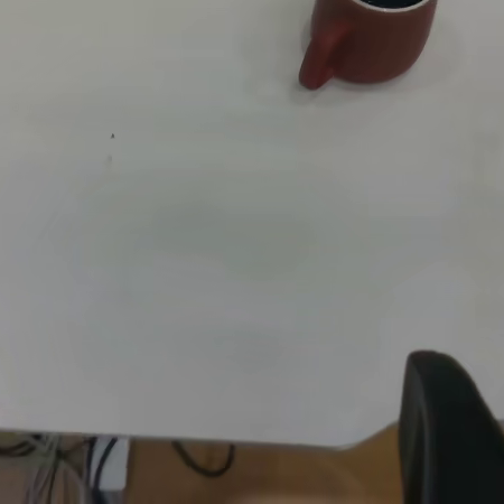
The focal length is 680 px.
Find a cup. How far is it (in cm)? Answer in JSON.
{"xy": [372, 26], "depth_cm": 49.5}
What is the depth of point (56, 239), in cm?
50.5
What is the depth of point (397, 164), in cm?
53.3
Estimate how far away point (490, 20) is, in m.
0.588
